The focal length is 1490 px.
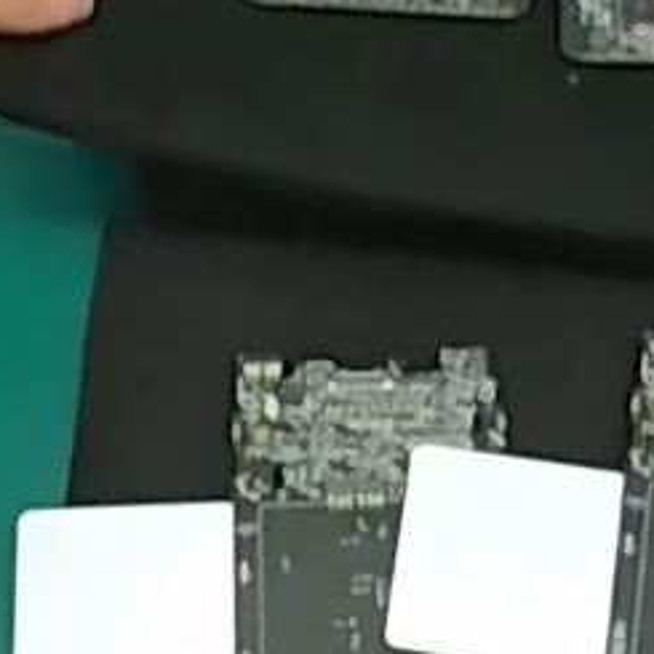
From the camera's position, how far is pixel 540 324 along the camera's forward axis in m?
0.409

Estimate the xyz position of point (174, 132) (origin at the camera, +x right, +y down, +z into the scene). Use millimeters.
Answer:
(-37, -47, 377)

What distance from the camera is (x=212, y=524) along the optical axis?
0.394m

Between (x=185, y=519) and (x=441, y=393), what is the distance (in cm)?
7.6

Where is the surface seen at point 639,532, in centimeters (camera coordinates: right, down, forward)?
(8.2, 5.4, 38.6)

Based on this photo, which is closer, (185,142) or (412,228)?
(185,142)

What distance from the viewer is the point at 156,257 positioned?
416 millimetres

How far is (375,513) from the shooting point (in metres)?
0.390

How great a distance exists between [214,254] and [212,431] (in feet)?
0.159

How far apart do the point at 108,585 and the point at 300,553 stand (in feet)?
0.165

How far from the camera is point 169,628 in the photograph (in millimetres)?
385

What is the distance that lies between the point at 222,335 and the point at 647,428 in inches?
4.62

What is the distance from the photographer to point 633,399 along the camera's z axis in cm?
39.8

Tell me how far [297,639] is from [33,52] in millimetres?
157

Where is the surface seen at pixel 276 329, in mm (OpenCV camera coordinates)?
(-14, 1, 412)

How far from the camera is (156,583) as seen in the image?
0.388 m

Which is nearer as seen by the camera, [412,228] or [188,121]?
[188,121]

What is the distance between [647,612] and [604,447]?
1.84 inches

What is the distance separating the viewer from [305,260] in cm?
41.6

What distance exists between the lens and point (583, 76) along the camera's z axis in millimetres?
382
